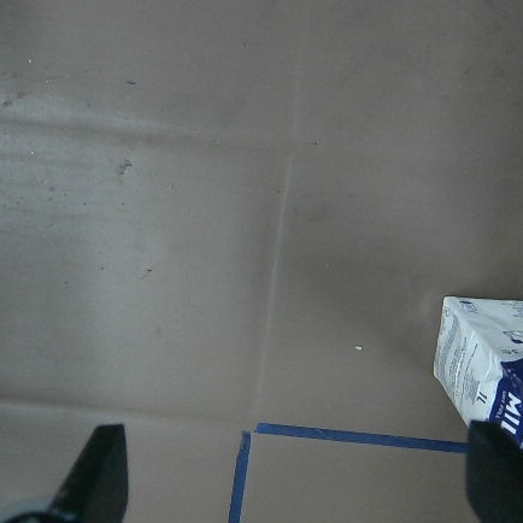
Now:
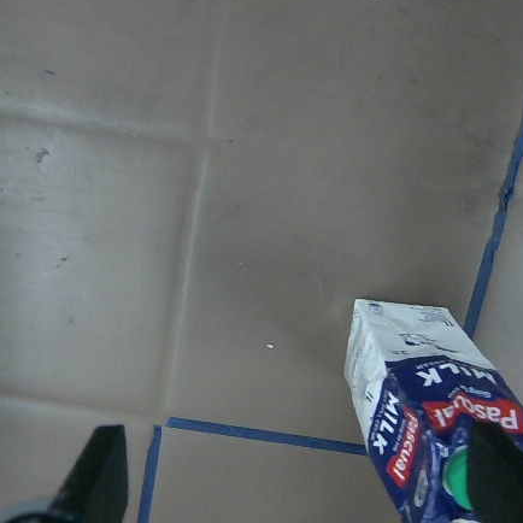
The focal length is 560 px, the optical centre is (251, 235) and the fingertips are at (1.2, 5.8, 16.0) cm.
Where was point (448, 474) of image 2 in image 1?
out of view
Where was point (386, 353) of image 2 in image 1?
[498, 353]
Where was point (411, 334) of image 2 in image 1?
[513, 331]
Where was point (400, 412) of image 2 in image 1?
out of view
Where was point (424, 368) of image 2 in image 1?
out of view
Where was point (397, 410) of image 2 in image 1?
[519, 411]
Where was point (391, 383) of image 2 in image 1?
[511, 384]
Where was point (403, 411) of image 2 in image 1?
out of view
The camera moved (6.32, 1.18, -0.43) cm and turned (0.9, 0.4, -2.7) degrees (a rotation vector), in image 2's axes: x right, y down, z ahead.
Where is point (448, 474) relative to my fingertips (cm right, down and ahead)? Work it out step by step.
In image 1: out of view, so can't triangulate
Depth: about 27.4 cm
Right of the camera = (x - centre x) * depth / focal length = (448 - 251) * 27.4 / 560 = 9.6 cm
Down from the camera = (y - centre y) * depth / focal length = (474 - 235) * 27.4 / 560 = 11.7 cm
Offset = (right, down, depth) - fingertips = (9.6, 11.7, 27.4) - (1.2, 5.8, 16.0) = (8.4, 5.9, 11.4) cm
Would the fingertips close on that exact spot? no
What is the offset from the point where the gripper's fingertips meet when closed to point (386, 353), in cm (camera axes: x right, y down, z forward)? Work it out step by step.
In image 1: (498, 353)
Lens distortion: small
With the camera's turn undone = (498, 353) rotated by (-0.9, -0.4, 2.7) degrees = (488, 373)
Parallax in x = 488 - 386 = 102 px
Pixels from centre = 488 - 251 = 237 px
Depth = (focal length * move right - pixels from centre * move ahead) / parallax = (560 * 6.32 - 237 * (-0.43)) / 102 = (3539.2 - (-101.91)) / 102 = 3641.11 / 102 = 35.7 cm
Right of the camera = (x - centre x) * depth / focal length = (386 - 251) * 35.7 / 560 = 8.6 cm
Down from the camera = (y - centre y) * depth / focal length = (353 - 235) * 35.7 / 560 = 7.5 cm
Offset = (right, down, depth) - fingertips = (8.6, 7.5, 35.7) - (1.2, 5.8, 16.0) = (7.4, 1.7, 19.7) cm
Would the fingertips close on that exact spot? no
